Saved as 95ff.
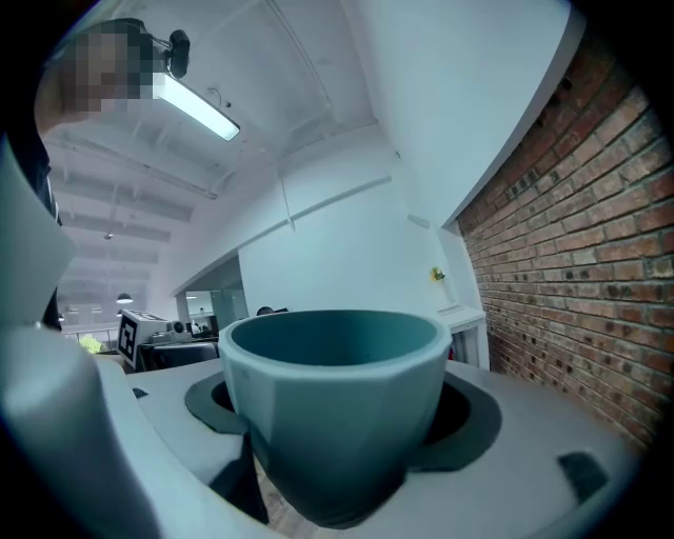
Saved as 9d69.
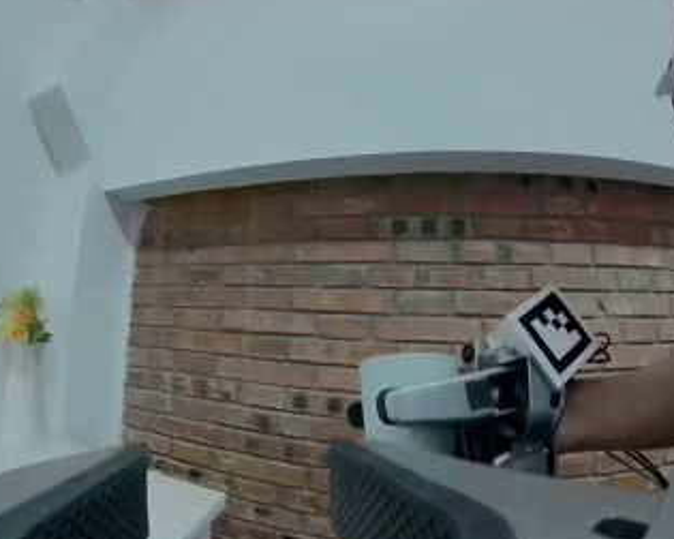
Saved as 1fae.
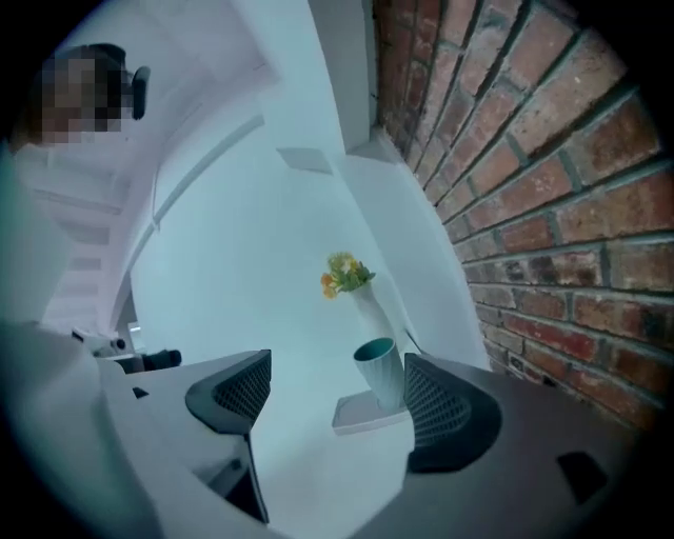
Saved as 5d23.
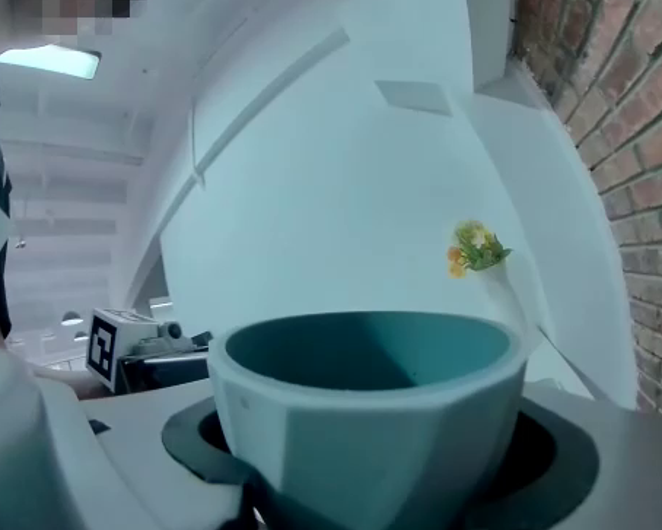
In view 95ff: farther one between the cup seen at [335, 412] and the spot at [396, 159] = the spot at [396, 159]
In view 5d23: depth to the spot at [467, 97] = 0.40 m
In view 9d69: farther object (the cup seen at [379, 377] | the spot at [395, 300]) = the spot at [395, 300]
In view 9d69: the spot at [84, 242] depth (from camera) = 0.64 m
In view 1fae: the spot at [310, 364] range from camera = 0.63 m
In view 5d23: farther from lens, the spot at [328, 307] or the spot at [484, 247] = the spot at [328, 307]
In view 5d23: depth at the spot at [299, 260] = 0.92 m
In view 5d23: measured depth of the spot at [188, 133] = 1.43 m
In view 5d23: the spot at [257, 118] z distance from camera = 1.05 m
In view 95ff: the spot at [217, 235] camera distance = 2.29 m
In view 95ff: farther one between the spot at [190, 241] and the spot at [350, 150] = the spot at [190, 241]
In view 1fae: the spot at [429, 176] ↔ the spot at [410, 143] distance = 0.10 m
